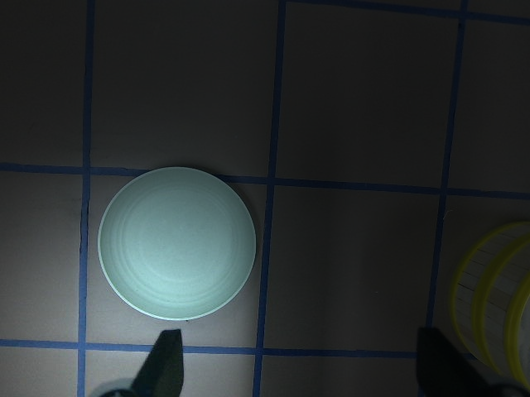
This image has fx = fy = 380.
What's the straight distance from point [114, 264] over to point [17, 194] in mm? Roughly 156 mm.
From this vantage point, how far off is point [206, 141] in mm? Roughly 508 mm.
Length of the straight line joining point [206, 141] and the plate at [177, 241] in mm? Roughly 140 mm.
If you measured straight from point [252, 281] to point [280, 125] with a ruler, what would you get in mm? Roughly 217 mm.
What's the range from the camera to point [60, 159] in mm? Roughly 497 mm.
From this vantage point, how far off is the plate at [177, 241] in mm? Roughly 514 mm.
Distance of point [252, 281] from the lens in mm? Roughly 530 mm.
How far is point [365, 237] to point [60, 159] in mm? Roughly 421 mm.
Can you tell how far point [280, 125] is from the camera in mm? Roughly 514 mm.
